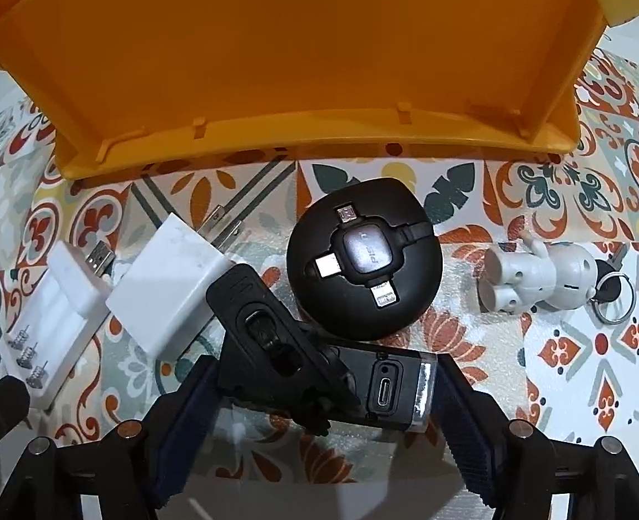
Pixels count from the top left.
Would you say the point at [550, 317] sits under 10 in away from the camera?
Yes.
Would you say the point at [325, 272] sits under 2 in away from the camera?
No.
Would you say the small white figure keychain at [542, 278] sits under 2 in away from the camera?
No.
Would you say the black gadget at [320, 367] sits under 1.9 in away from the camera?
No.
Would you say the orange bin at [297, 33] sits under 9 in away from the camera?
Yes.
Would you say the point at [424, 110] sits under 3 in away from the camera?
No.
